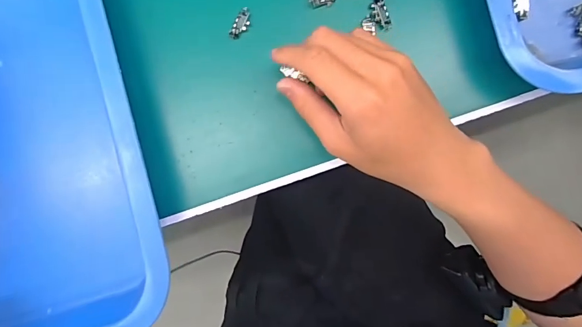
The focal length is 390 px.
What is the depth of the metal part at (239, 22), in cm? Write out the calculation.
Endpoints: (249, 9), (233, 40)
Real span ~ 2.8 cm
Span in pixels = sqrt((249 - 233)**2 + (40 - 9)**2) = 35 px
Depth = focal length * real span / span in pixels = 390 * 2.8 / 35 = 31.2 cm
